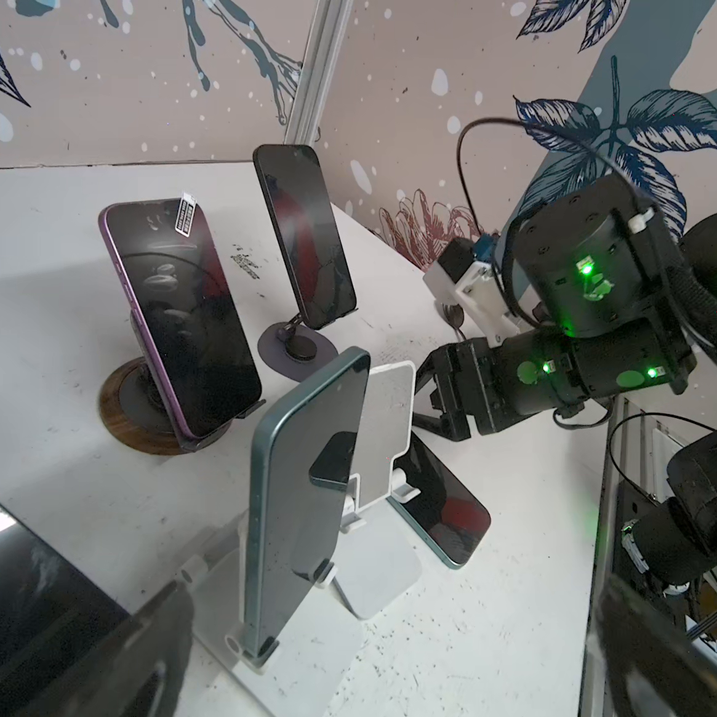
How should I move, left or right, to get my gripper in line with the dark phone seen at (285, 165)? Left.
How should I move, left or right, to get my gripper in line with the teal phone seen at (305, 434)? Left.
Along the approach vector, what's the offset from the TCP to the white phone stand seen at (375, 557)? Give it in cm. About 15.5 centimetres.
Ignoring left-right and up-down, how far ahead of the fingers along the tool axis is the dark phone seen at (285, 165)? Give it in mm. About 324 millimetres.
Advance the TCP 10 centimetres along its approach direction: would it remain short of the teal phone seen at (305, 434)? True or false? False.
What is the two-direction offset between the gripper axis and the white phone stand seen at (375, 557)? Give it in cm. Left 0.9 centimetres; down 17.6 centimetres.
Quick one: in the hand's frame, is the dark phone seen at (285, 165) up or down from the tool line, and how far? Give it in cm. Up 6.8 centimetres.
